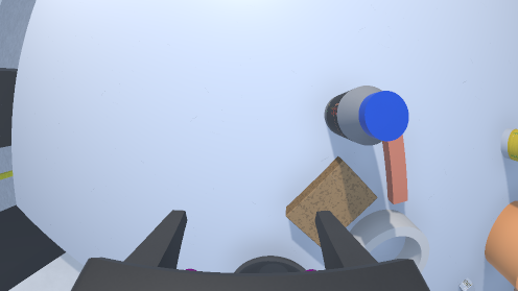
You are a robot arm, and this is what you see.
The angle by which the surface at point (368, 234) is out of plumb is 1°.
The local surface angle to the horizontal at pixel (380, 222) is 90°.
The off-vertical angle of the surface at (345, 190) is 90°.
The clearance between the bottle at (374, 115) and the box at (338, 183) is 2.2 cm.
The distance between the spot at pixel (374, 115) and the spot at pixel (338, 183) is 11.3 cm.
